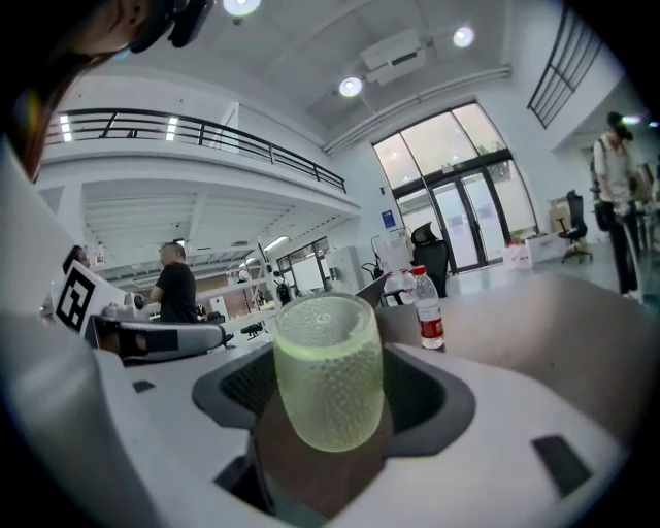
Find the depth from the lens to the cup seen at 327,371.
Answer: 63 millimetres
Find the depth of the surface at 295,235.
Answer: 5300 millimetres
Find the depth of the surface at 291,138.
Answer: 3120 millimetres
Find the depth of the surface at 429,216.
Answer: 3541 millimetres
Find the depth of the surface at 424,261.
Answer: 1279 millimetres
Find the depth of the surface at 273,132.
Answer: 2708 millimetres
